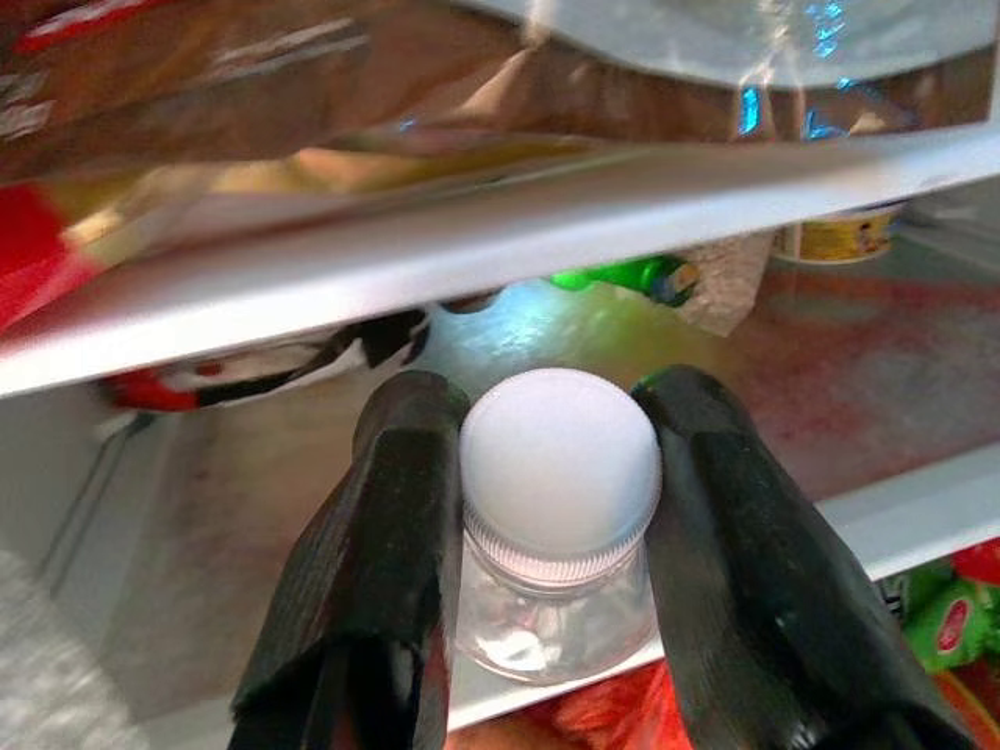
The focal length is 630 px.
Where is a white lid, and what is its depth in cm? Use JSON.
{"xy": [560, 457], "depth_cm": 8.2}
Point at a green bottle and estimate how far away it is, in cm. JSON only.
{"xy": [664, 277], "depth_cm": 37.3}
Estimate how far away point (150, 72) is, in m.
0.093
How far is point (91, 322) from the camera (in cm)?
9.6
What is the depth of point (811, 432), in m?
0.298
